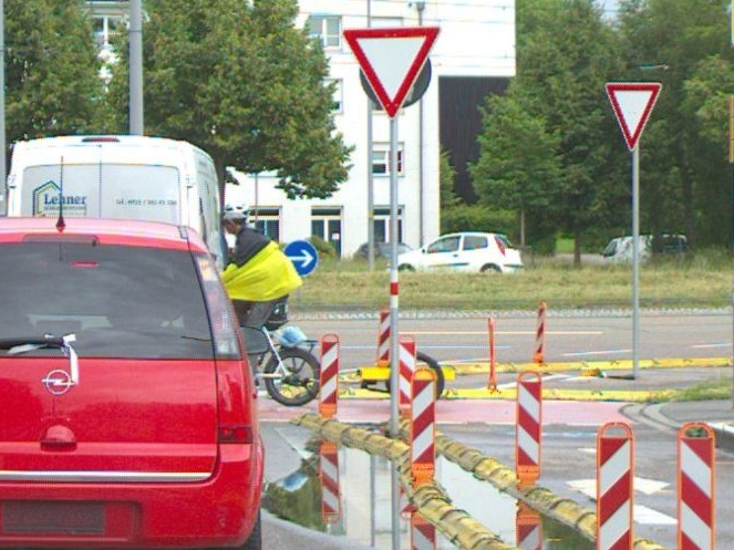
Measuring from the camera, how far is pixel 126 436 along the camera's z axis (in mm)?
14842

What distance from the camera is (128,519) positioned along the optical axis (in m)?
14.9

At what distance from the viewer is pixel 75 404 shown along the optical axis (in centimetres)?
1482

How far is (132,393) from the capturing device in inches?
585

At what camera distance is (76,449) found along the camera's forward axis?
1485 cm

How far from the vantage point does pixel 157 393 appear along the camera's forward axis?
1487 centimetres

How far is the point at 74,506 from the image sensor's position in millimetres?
14688
